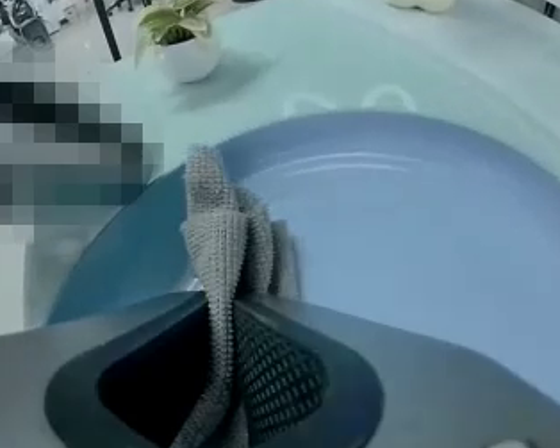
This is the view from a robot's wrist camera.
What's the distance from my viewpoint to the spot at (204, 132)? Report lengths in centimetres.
Estimated at 18.3 cm.
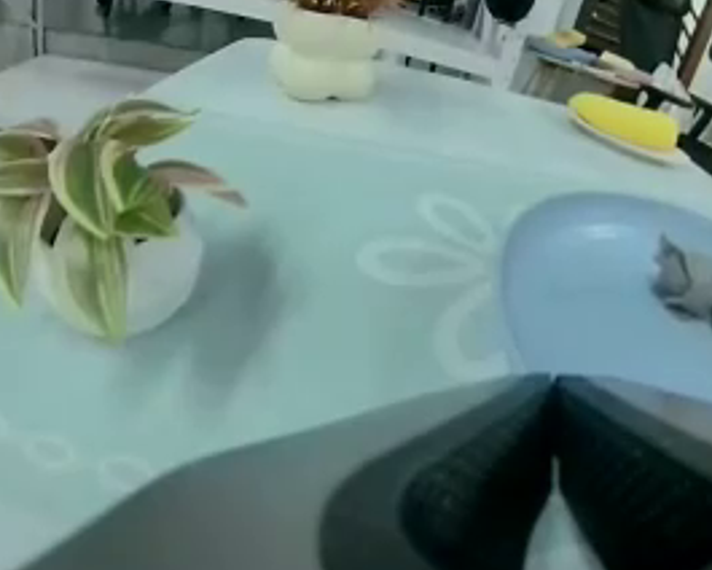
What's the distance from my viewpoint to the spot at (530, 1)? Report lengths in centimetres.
Estimated at 75.2 cm.
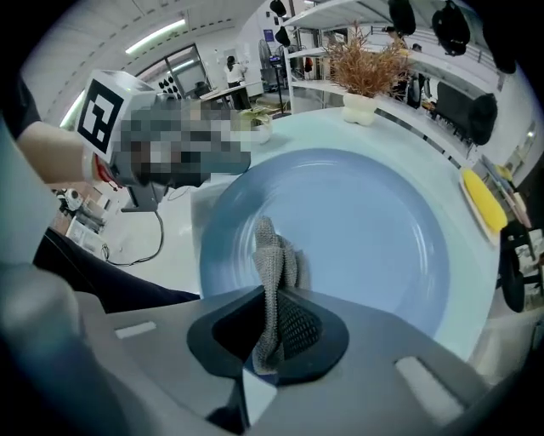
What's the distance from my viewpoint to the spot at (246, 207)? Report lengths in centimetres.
Estimated at 15.3 cm.
